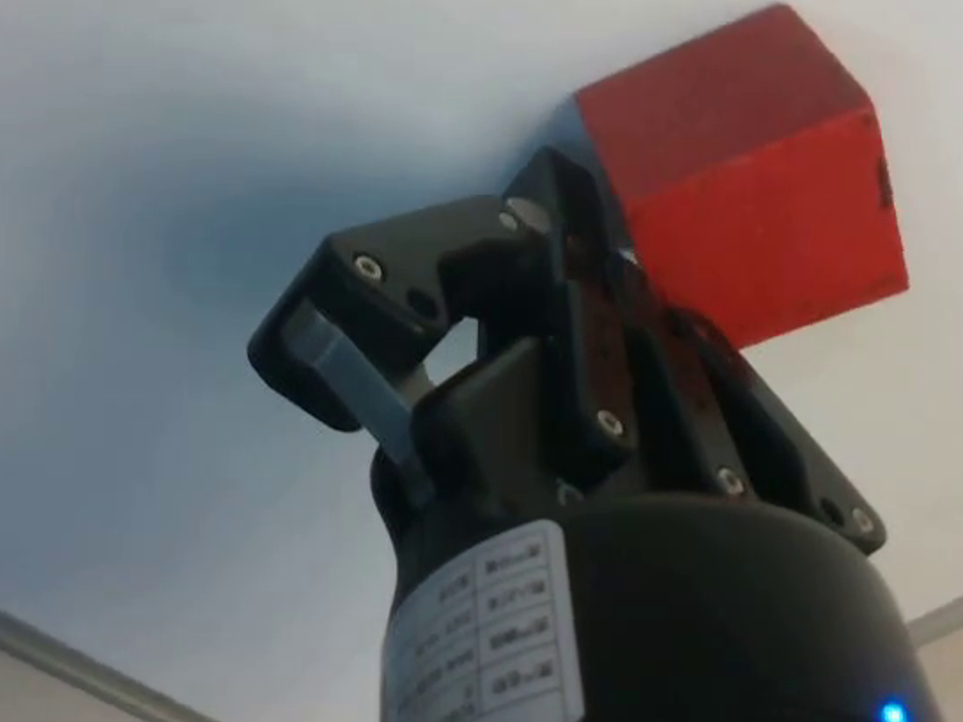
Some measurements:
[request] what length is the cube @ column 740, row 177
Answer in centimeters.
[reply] 6.7 cm
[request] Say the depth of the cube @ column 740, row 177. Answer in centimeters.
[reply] 20.1 cm
